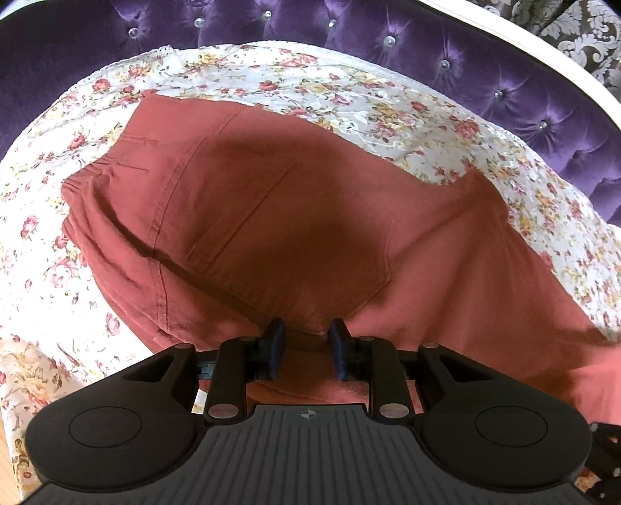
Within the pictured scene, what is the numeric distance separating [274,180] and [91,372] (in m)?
0.19

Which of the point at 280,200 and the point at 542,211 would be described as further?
the point at 542,211

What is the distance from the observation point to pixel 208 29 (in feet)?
1.11

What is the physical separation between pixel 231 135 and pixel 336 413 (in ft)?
0.64

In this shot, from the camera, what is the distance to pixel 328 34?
353 millimetres

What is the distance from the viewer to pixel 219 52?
327 millimetres

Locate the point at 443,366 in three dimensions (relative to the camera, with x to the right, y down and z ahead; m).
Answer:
(0.040, 0.032, 0.075)

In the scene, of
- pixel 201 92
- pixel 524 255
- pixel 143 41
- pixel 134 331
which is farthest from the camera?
pixel 143 41

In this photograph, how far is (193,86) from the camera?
27.4 centimetres

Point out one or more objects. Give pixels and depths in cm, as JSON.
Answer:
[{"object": "pants", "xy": [272, 218], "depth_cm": 17.8}, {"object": "purple headboard", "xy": [466, 62], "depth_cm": 32.1}, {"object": "bedspread", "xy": [349, 97], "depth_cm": 30.4}]

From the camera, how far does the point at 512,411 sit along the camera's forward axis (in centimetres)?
5.0

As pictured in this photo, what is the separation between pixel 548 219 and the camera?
0.930 ft

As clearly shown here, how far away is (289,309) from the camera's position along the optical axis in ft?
0.53

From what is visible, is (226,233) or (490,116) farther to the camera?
(490,116)

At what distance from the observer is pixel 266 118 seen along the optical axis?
21.2 cm

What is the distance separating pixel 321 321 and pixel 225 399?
0.10 m

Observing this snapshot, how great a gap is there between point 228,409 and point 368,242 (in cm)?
14.7

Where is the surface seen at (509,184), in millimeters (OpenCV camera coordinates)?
(253, -94, 291)
